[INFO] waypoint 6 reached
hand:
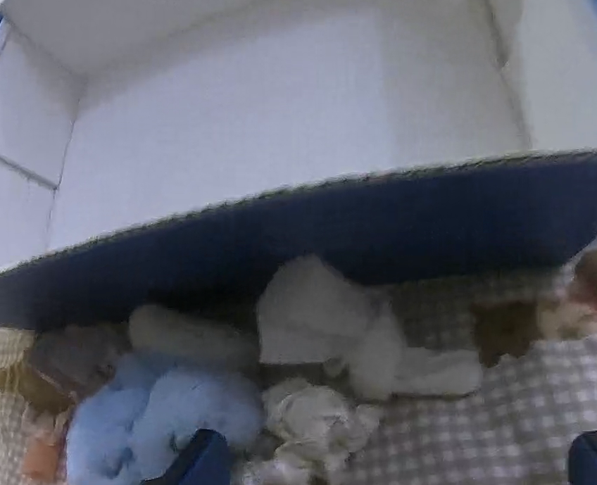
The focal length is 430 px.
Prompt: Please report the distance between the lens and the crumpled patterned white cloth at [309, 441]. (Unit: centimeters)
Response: 12.1

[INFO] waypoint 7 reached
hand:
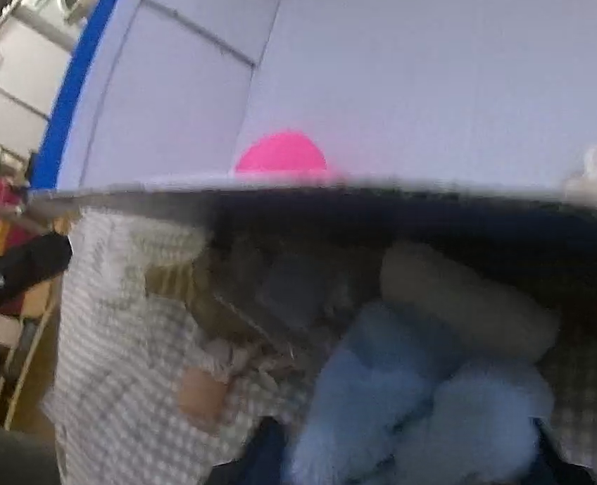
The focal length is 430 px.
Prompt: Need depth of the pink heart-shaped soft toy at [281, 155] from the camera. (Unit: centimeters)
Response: 18.7

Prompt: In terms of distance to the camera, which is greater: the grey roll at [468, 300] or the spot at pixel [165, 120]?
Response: spot at pixel [165, 120]

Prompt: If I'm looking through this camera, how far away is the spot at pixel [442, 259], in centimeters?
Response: 12.9

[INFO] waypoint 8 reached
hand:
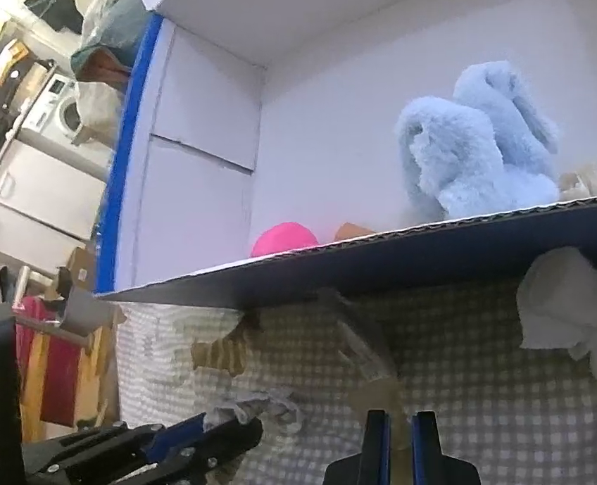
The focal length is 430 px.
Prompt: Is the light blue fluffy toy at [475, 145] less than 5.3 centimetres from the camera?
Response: no

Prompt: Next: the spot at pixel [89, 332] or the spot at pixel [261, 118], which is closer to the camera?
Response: spot at pixel [261, 118]

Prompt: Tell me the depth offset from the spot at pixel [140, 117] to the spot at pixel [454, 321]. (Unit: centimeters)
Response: -8.6

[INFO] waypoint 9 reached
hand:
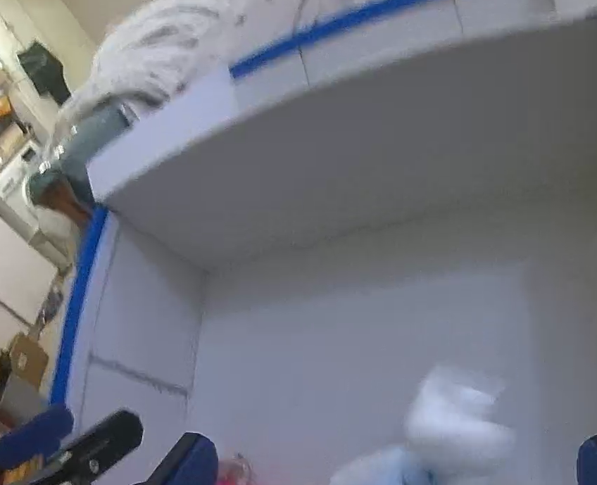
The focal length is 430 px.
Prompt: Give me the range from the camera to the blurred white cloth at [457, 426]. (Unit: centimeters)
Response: 12.8

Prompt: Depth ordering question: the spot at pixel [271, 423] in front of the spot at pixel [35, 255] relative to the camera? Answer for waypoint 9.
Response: yes

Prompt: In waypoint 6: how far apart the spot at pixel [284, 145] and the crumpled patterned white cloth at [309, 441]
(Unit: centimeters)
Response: 15.8

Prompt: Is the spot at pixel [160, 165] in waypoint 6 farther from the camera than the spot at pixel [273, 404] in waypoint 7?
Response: yes

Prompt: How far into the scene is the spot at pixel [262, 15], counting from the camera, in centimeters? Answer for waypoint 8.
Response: 31.2

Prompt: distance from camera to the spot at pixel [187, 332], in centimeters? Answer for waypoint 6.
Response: 17.6

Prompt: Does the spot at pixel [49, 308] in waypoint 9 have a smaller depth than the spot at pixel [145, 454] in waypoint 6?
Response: no

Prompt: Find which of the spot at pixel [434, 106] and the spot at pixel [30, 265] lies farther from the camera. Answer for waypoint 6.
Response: spot at pixel [434, 106]

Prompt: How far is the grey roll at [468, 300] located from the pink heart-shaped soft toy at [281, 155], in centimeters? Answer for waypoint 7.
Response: 10.3

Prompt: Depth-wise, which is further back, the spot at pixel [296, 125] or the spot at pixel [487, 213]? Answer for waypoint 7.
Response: spot at pixel [296, 125]

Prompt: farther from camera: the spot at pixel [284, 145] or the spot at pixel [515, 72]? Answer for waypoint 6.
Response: spot at pixel [284, 145]

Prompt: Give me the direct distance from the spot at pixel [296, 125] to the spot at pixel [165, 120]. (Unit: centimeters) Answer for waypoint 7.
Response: 7.3

